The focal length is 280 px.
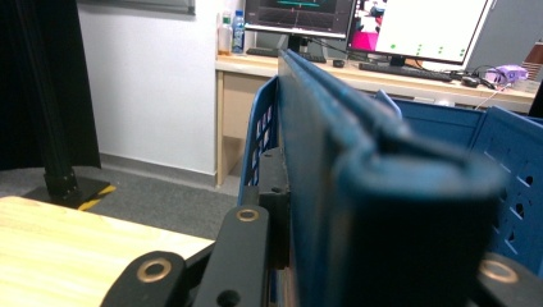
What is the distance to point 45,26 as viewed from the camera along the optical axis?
112.9 centimetres

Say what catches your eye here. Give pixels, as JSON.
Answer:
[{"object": "dark blue book", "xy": [359, 168]}]

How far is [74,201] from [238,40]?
115.7 centimetres

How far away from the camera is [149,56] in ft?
4.551

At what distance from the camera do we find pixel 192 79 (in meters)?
1.392

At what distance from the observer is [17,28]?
1.077 metres

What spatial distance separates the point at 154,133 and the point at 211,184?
17.21 inches

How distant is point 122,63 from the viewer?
143.3 cm

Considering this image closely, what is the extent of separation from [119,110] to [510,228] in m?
1.733

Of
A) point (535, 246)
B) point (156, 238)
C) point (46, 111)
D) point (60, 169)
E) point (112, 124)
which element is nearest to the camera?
point (535, 246)

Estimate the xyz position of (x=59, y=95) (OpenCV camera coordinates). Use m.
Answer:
(-0.954, -0.264, 1.247)

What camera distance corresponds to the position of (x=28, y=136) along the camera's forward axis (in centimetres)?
130.3

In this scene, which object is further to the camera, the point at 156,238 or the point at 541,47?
the point at 541,47

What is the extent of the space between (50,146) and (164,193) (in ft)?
1.853

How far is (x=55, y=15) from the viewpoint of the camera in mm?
1117

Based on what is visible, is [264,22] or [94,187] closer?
[94,187]

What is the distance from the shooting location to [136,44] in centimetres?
137.4

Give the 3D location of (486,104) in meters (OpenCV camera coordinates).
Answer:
(0.938, -0.215, 1.201)
